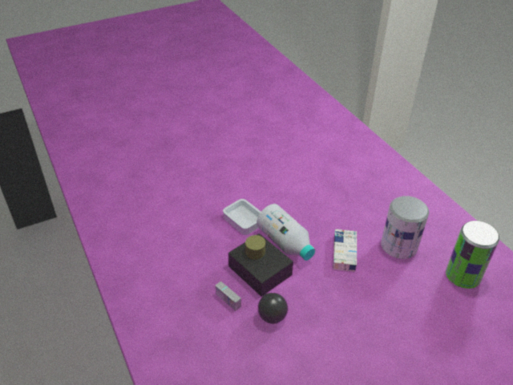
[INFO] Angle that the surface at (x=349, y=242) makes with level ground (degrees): 0
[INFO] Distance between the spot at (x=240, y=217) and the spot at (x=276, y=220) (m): 0.11
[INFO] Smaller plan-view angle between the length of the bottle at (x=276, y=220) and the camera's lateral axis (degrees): 53
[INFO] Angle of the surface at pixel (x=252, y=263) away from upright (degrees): 89
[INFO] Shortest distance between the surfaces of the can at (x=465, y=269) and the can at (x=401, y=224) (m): 0.06
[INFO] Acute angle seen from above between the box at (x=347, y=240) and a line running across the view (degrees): 82
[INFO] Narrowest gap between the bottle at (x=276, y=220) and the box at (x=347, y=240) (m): 0.04
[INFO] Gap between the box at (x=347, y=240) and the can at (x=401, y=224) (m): 0.05
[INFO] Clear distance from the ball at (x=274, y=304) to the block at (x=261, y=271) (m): 0.02
